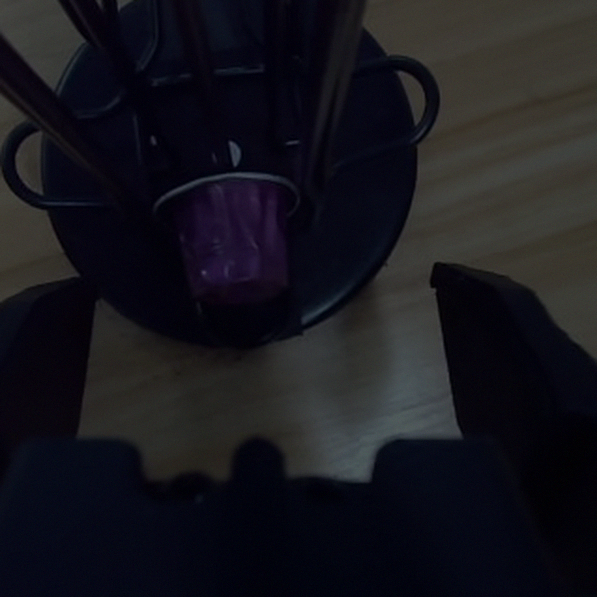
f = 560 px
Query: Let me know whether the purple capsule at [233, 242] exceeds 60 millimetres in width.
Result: no
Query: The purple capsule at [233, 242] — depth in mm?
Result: 129
